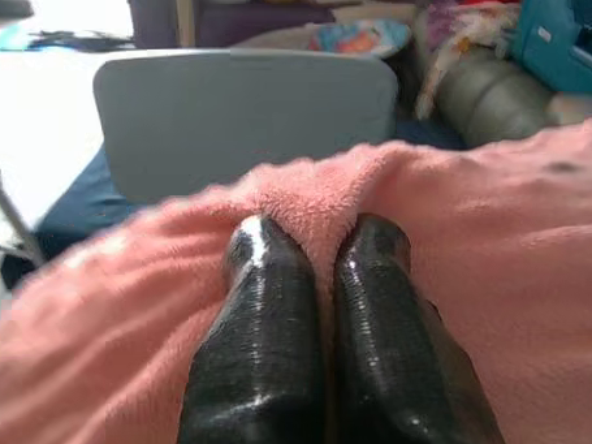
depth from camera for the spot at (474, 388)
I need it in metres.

0.062

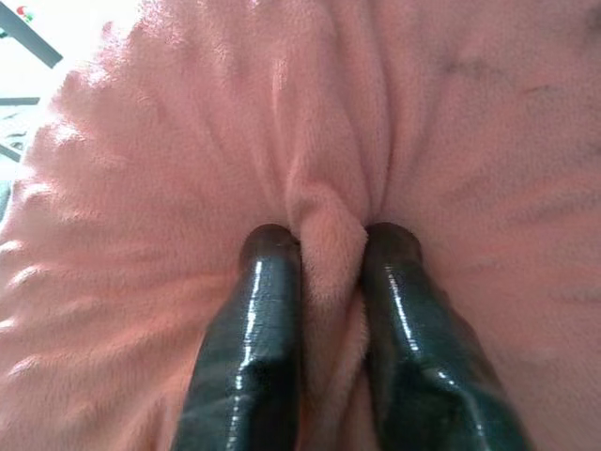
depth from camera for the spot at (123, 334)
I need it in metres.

0.099

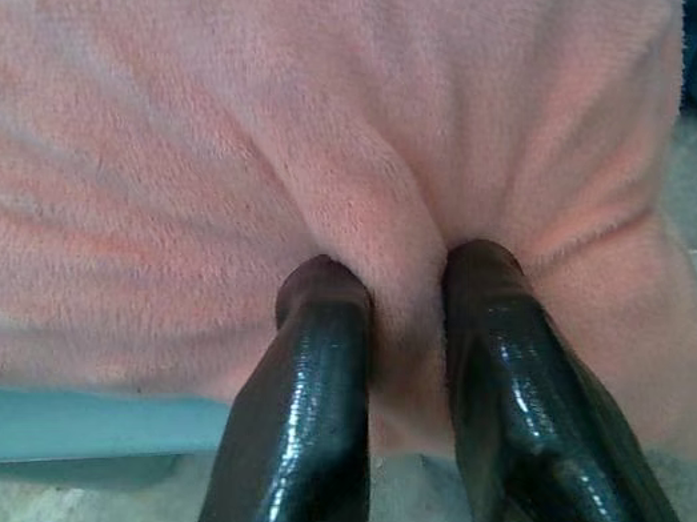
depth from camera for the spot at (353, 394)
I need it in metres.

0.063

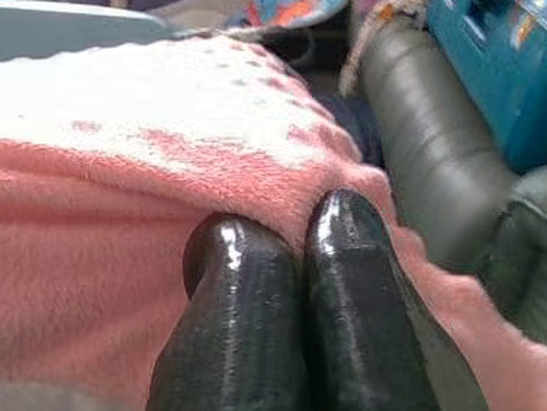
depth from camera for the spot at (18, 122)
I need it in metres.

0.115

